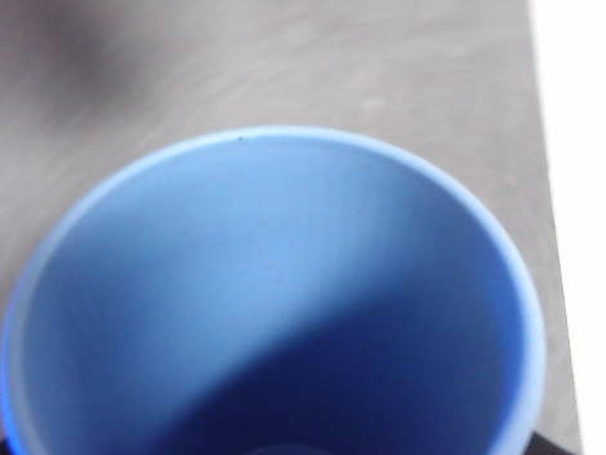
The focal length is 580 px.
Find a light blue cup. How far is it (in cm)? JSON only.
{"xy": [275, 337], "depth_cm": 13.5}
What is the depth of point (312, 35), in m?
0.34
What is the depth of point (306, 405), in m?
0.15
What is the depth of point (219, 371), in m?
0.14
